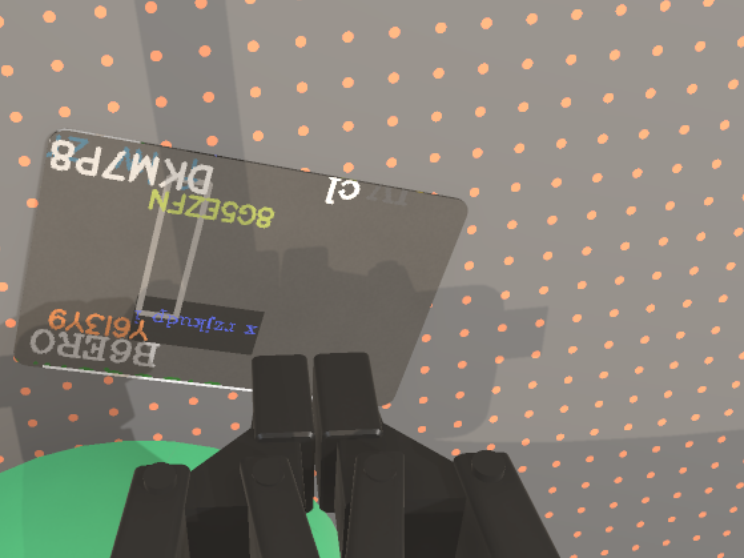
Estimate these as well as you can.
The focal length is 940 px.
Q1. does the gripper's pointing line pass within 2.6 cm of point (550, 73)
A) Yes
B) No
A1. B)

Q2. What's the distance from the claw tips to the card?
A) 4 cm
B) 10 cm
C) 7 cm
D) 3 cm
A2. A)

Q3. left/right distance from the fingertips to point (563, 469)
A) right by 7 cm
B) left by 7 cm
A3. A)

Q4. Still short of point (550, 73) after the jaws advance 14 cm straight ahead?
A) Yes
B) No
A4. B)

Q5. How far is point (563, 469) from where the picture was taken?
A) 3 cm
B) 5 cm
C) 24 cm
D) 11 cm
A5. C)

